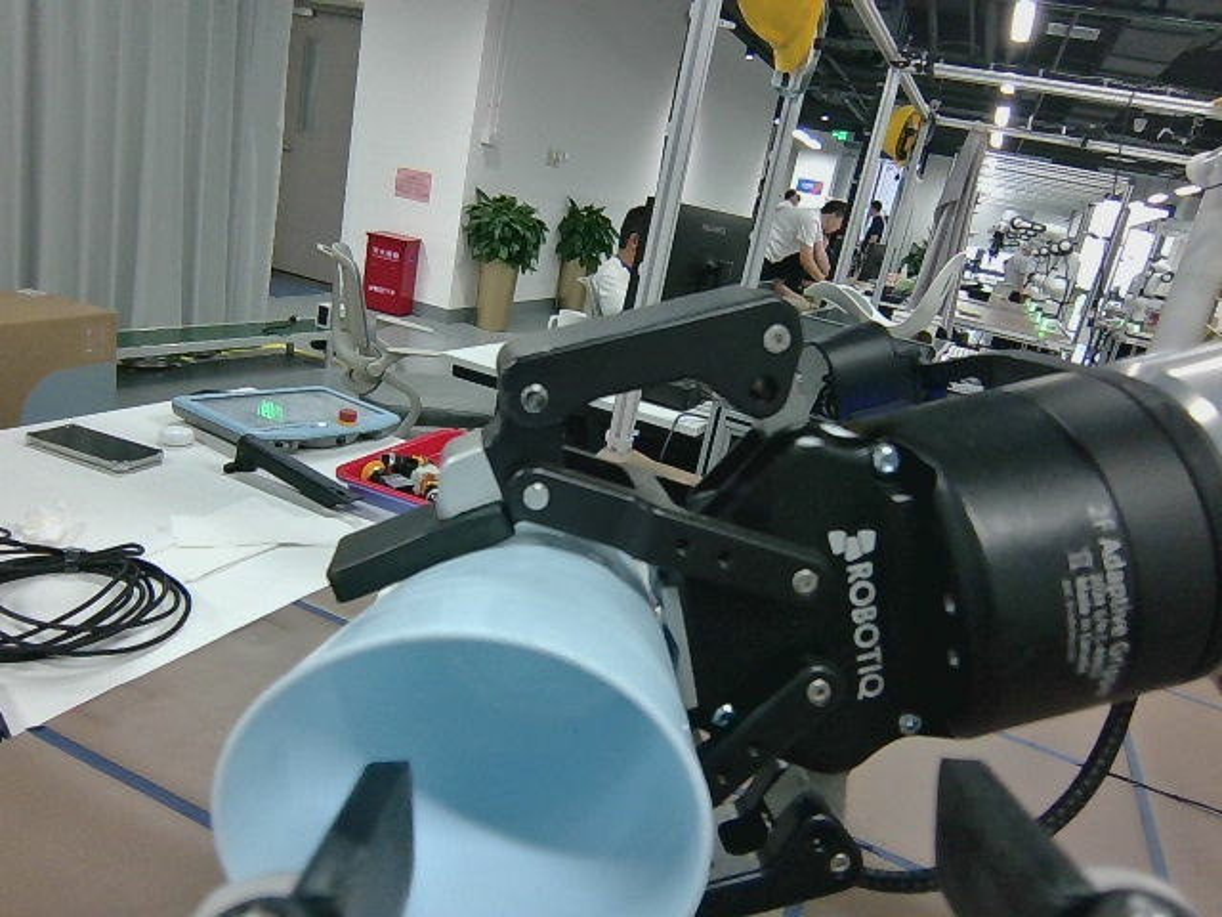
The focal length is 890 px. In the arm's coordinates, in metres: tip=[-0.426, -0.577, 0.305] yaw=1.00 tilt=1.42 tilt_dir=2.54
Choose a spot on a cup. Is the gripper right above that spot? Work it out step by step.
Cup: pixel (510, 669)
Spot straight below the gripper: below the picture
Gap right in the picture ≈ -0.034 m
Gap up in the picture ≈ -0.002 m
Picture right, in the arm's axes = (cos(yaw), sin(yaw)) = (cos(1.00), sin(1.00)) = (0.540, 0.841)
Picture up, in the arm's axes = (-sin(yaw), cos(yaw)) = (-0.841, 0.540)
Move = gap right × picture right + gap up × picture up = -0.034 × (0.540, 0.841) + (-0.002) × (-0.841, 0.540) = (-0.017, -0.030) m
Goal = tip + move = (-0.426, -0.577) + (-0.017, -0.030) = (-0.443, -0.607) m
Length of the move = √((-0.017)² + (-0.030)²) = 0.034 m
Lined up (within 0.02 m)? 0.034 ≥ 0.02, so no
